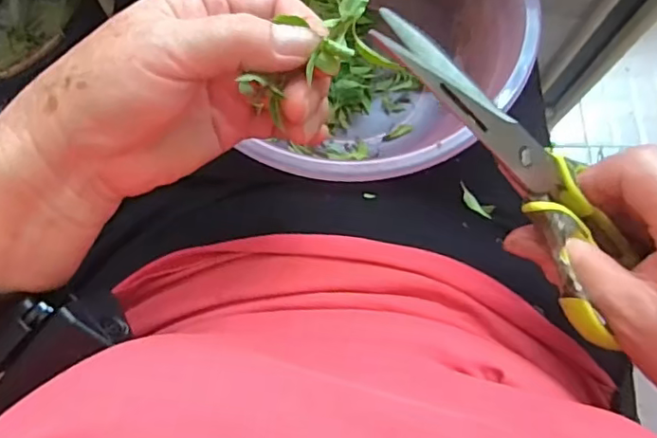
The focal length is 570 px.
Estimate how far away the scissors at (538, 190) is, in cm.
24.8
